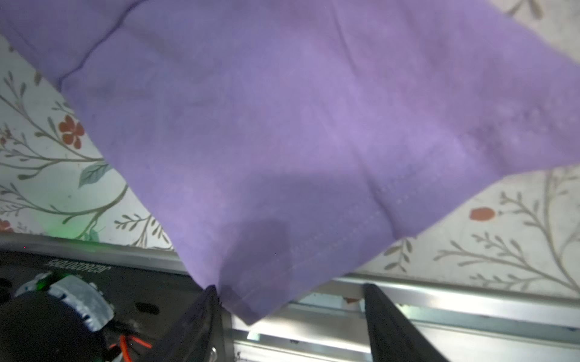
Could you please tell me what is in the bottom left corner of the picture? It is a dark mechanical part with a round black piece and a pale, ridged edge.
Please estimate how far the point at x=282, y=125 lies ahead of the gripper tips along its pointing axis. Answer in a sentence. Moving straight along its axis, the tool tip reaches the level of the point at x=282, y=125 after 25mm.
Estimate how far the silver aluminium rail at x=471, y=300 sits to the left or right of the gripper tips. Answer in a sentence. The arm's lateral step to align the jaws with the silver aluminium rail at x=471, y=300 is 79mm to the right.
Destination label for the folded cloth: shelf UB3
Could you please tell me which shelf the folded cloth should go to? The folded cloth should go to shelf UB3.
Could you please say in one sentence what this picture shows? A close-up view shows a piece of purple fabric lying on a floral-patterned surface, with metal rails and dark gripper parts along the bottom.
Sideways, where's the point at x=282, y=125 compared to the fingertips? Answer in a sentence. The side-to-side move that centers the gripper on the point at x=282, y=125 is 2mm to the left.
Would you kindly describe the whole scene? A purple cloth is spread over a white surface decorated with branches, leaves and reddish flowers. Silvery metal rails run along the lower edge, where two dark gripper fingers reach in near a corner of the cloth. Black mechanical parts and some reddish wires can be seen at the lower left.
